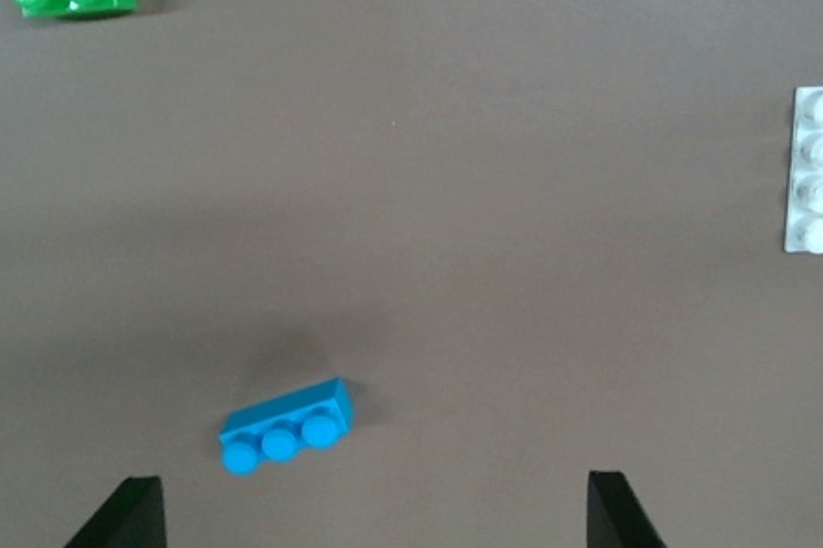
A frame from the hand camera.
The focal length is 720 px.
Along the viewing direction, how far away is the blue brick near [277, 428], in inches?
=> Approx. 20.7 inches.
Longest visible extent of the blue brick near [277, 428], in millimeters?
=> Approx. 98 millimeters.
